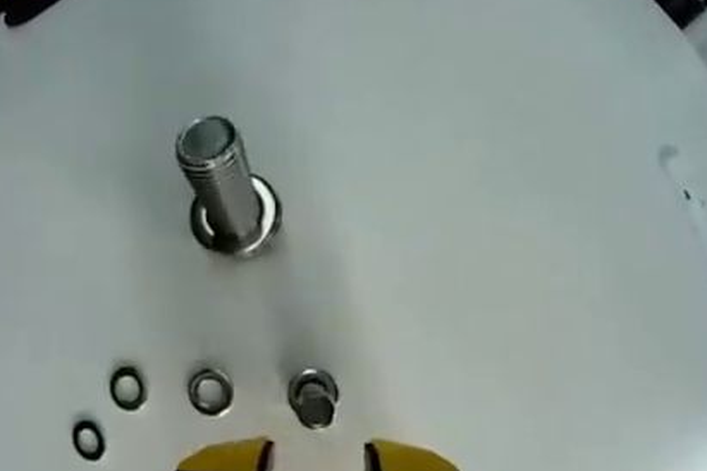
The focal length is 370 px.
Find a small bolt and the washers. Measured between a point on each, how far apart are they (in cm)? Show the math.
Small bolt: pixel (313, 397), depth ≈ 13.7 cm
Washers: pixel (210, 389), depth ≈ 13.9 cm
Gap across the image ≈ 4.1 cm
Depth gap = 13.9 - 13.7 = 0.2 cm
Straight-line distance = √(gap across the image² + depth gap²) = √(4.1² + 0.2²) = 4.1 cm
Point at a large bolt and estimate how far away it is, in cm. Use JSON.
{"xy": [226, 191], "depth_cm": 10.4}
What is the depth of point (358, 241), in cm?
15.4
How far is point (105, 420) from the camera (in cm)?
13.5
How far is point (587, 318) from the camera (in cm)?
14.5
